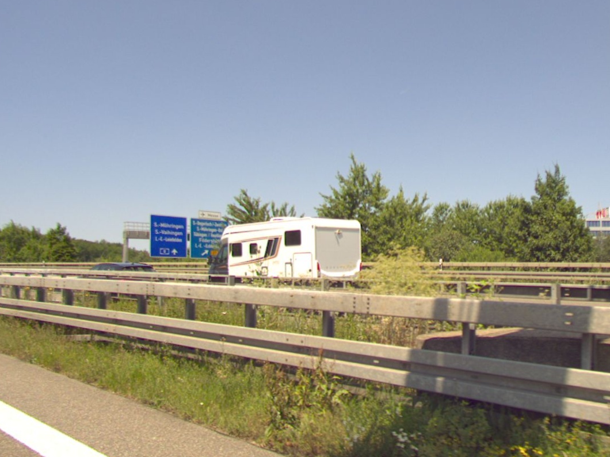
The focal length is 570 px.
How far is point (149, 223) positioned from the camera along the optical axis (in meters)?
68.2

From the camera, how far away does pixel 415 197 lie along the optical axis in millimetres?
36260

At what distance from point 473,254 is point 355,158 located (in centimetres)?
1093

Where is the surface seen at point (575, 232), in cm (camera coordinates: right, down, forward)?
(1249, 16, 2501)

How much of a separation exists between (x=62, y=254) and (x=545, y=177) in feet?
194

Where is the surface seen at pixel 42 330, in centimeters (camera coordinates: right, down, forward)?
(-437, 169, 1054)

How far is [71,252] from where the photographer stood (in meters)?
71.4

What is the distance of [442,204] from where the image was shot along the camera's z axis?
172ft

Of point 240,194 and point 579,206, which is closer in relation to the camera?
point 579,206

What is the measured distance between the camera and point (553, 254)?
83.6 ft

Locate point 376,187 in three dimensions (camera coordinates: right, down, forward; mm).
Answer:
(4496, -2447, 35211)

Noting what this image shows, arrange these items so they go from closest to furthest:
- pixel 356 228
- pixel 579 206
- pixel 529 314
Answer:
pixel 529 314
pixel 356 228
pixel 579 206

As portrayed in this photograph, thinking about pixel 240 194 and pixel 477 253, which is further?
pixel 240 194

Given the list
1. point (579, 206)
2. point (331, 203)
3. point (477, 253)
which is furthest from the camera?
point (331, 203)

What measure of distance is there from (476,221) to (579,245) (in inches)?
933

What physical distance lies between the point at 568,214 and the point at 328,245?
44.8ft

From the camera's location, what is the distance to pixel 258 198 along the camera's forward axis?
147 ft

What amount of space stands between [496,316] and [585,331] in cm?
63

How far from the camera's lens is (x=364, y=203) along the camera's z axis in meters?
35.8

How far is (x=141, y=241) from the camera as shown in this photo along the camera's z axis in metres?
68.0

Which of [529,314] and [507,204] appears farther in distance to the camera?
[507,204]

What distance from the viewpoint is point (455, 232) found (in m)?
31.9

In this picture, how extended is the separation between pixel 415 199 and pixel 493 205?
14235 millimetres
